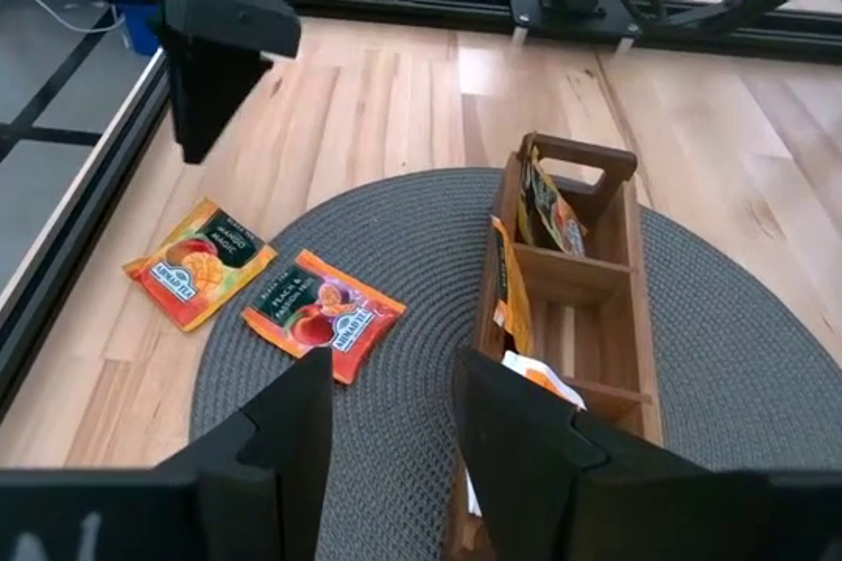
The gap from the gripper tips to the wooden tray at x=571, y=296 is around 224mm.
